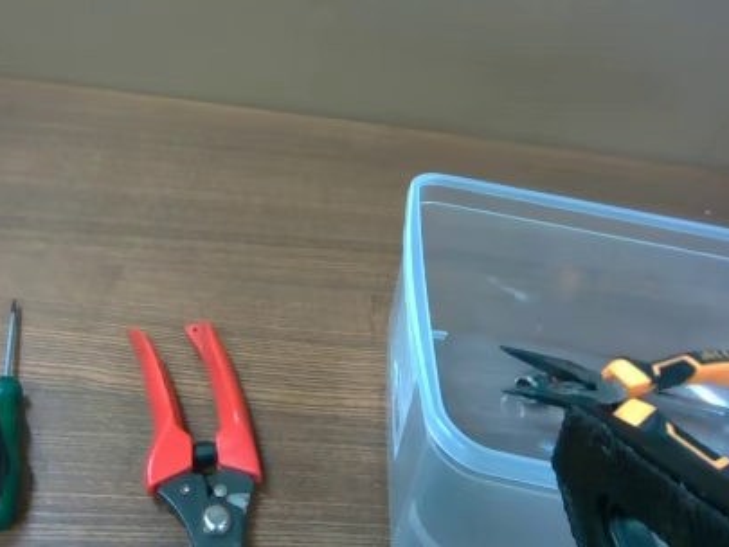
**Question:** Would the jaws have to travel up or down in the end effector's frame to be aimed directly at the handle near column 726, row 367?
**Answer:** down

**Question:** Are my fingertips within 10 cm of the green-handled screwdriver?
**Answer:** no

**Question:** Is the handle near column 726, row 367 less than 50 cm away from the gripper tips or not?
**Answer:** yes

